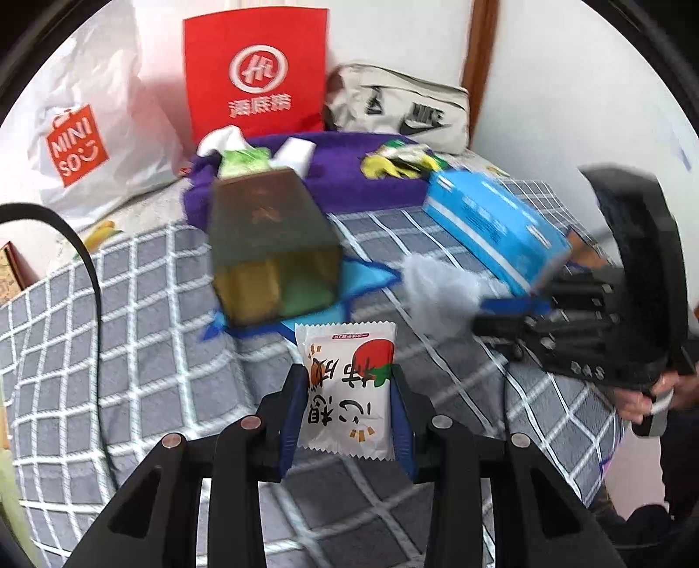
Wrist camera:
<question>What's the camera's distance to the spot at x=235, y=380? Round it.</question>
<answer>15 centimeters</answer>
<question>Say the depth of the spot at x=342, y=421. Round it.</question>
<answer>11 centimeters</answer>
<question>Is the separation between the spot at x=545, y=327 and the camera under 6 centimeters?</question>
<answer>nope</answer>
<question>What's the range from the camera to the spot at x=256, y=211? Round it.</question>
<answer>16 centimeters</answer>
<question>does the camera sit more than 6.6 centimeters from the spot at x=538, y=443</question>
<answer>yep</answer>
